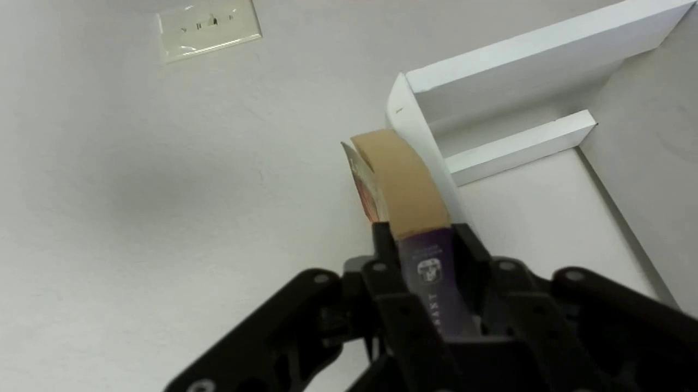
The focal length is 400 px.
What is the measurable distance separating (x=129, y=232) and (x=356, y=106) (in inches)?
11.58

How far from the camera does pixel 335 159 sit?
460 mm

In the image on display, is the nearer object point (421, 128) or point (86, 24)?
point (421, 128)

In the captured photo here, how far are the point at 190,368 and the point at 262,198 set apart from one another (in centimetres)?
37.1

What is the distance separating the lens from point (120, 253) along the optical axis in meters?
0.44

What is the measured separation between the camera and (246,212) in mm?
444

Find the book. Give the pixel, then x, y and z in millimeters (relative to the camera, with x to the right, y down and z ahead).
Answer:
[411, 183], at (26, -7, 174)

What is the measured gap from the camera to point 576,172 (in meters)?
0.44

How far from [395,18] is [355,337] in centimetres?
48.2

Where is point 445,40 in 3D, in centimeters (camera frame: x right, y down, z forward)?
(11.7, -19.9, 50.2)

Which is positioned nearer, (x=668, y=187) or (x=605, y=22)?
(x=605, y=22)

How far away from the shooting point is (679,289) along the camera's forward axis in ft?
1.17

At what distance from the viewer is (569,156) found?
1.450ft

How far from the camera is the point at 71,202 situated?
1.496 ft

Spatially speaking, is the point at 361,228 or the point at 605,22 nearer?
the point at 605,22

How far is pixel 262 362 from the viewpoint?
0.286ft

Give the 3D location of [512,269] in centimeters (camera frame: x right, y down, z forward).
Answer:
(5.0, 2.2, 12.5)

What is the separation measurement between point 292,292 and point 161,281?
14.48 inches
